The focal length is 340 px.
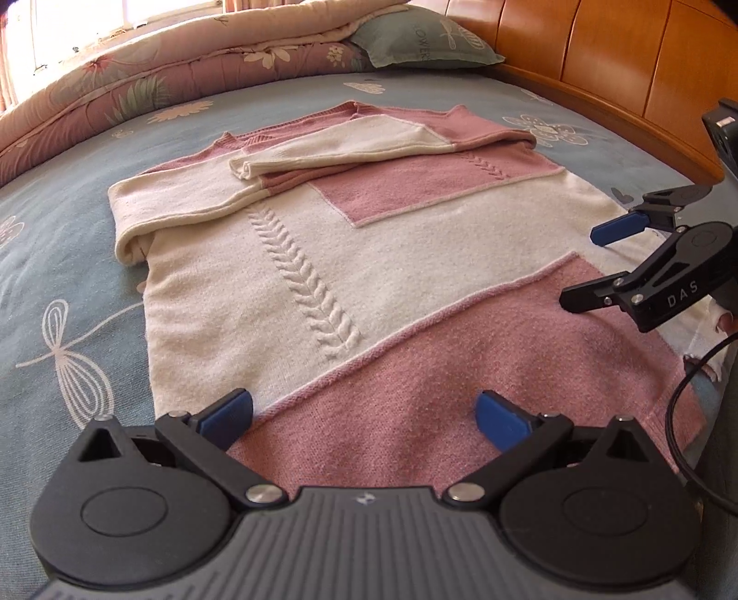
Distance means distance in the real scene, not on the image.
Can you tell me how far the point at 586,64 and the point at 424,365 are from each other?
95.3cm

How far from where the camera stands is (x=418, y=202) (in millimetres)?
266

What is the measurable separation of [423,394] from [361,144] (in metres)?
0.279

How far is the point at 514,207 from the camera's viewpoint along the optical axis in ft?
0.883

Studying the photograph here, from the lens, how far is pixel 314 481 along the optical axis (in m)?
0.125

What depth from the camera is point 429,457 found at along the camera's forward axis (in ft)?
0.437

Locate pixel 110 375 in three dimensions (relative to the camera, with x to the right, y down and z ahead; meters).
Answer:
(-0.147, 0.036, 0.156)

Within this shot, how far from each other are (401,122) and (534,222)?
22.2 centimetres

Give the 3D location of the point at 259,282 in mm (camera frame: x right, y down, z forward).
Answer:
(-63, -18, 200)

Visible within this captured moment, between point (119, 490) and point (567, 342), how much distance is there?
0.677 ft

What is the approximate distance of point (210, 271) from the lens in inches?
8.19

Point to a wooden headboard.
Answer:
(622, 60)

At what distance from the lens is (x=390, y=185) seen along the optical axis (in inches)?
11.22

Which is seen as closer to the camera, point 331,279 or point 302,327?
point 302,327

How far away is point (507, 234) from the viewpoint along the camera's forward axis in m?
0.244

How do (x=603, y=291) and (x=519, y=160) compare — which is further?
(x=519, y=160)

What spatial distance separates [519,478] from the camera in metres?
0.064

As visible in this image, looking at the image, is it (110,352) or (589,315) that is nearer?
(110,352)
